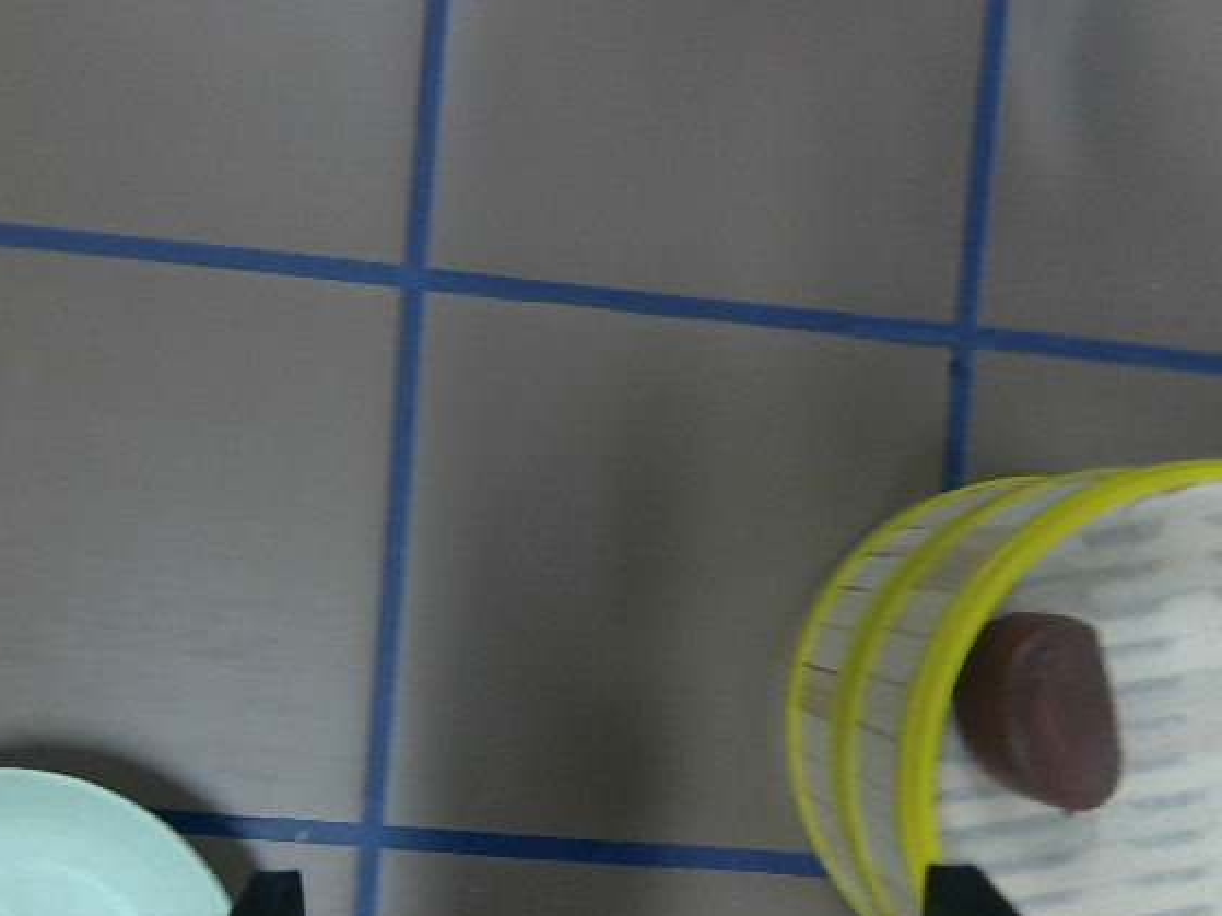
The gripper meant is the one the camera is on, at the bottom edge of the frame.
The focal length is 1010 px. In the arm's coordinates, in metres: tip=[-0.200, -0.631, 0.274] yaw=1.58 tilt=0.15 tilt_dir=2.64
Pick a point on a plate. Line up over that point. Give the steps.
Plate: at (9, 908)
Spot straight below the gripper: (509, 680)
Error right in the picture ≈ -0.209 m
Error up in the picture ≈ -0.090 m
Picture right, in the arm's axes = (cos(yaw), sin(yaw)) = (cos(1.58), sin(1.58)) = (-0.009, 1.000)
Picture up, in the arm's axes = (-sin(yaw), cos(yaw)) = (-1.000, -0.009)
Move = error right × picture right + error up × picture up = -0.209 × (-0.009, 1.000) + (-0.090) × (-1.000, -0.009) = (0.092, -0.208) m
New position = tip + move = (-0.200, -0.631) + (0.092, -0.208) = (-0.108, -0.839) m
Distance to move = √(0.092² + (-0.208)²) = 0.227 m
Lined up to begin with (within 0.02 m)? 0.227 ≥ 0.02, so no
